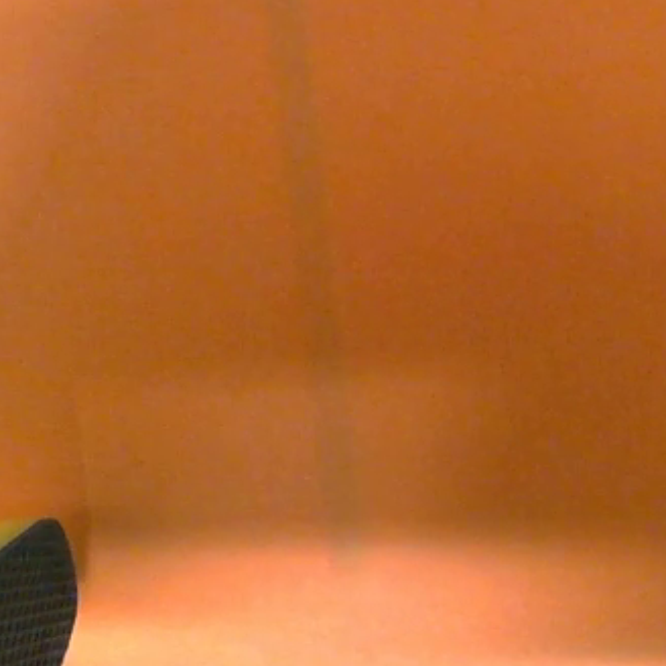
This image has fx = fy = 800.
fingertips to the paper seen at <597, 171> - 47 mm.
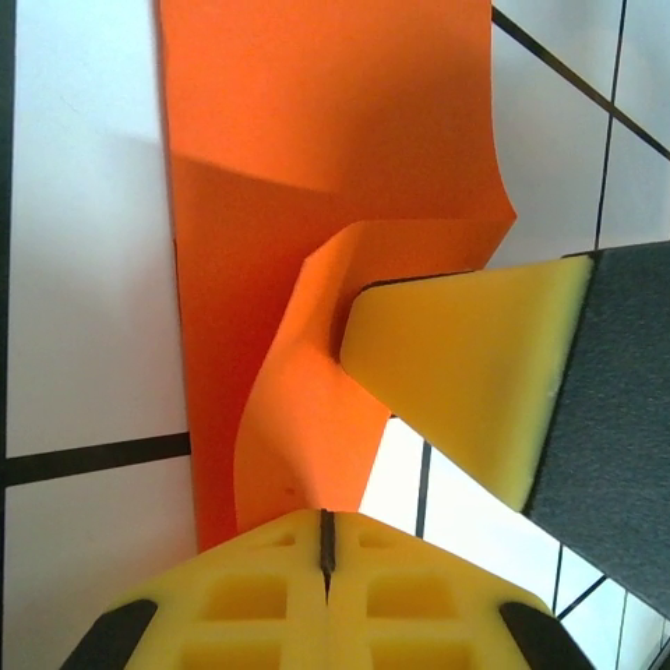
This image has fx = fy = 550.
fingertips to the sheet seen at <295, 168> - 66 mm.
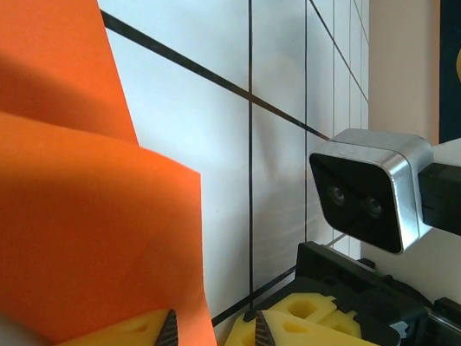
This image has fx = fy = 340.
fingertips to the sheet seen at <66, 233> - 47 mm.
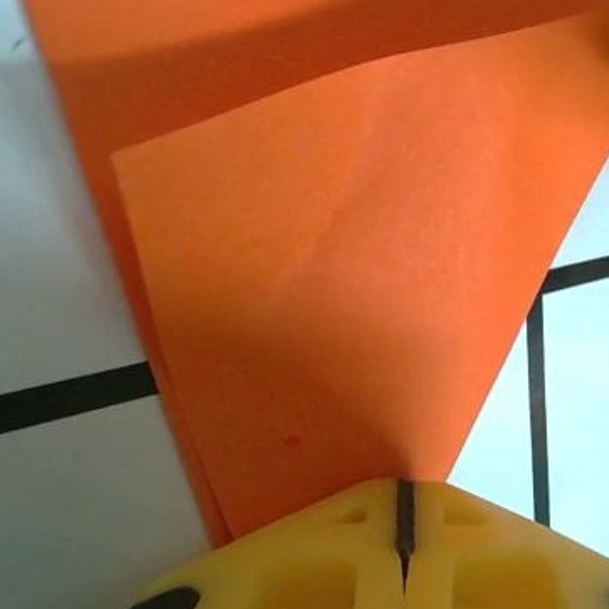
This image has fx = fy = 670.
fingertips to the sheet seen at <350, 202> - 45 mm.
